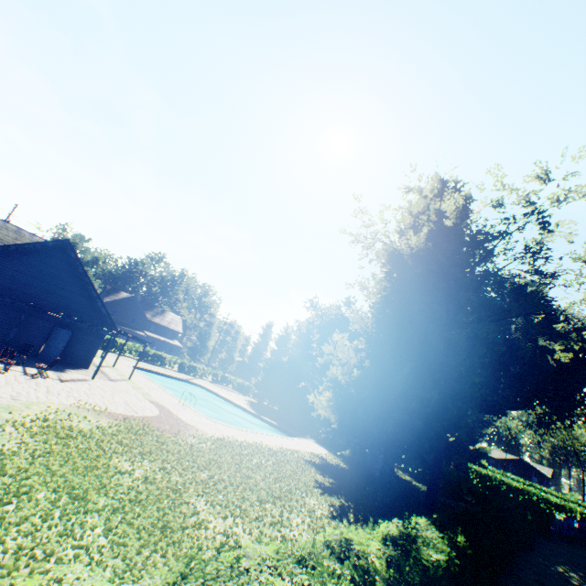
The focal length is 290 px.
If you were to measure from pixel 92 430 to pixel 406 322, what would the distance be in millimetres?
18013

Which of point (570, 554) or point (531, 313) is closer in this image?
point (531, 313)

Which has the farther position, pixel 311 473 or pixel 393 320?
pixel 393 320

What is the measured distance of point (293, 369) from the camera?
4034 cm

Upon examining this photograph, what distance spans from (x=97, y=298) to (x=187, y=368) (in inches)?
1115

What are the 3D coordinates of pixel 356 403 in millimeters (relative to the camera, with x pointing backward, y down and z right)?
(-19938, 7508, 4330)

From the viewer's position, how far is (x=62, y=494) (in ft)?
21.2

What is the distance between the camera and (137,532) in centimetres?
621

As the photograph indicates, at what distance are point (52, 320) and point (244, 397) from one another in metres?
27.1

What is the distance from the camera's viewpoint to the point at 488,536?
9938mm

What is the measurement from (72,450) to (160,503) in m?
3.33

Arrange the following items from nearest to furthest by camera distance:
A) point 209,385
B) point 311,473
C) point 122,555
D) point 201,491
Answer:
point 122,555 < point 201,491 < point 311,473 < point 209,385

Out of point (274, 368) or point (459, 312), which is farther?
point (274, 368)

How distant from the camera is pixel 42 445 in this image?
27.4ft

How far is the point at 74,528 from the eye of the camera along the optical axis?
18.4ft

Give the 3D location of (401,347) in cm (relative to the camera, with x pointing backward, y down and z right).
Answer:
(-2159, 402, 800)

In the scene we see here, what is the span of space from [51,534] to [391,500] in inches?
629

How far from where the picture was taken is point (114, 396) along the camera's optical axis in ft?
54.3

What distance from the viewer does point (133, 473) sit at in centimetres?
859

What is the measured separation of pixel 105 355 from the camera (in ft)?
63.4

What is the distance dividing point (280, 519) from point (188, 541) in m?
3.61

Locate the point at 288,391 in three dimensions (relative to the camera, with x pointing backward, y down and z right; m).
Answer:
(-39.94, 13.42, -0.56)

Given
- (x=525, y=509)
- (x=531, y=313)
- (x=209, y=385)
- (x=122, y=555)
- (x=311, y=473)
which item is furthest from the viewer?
(x=209, y=385)
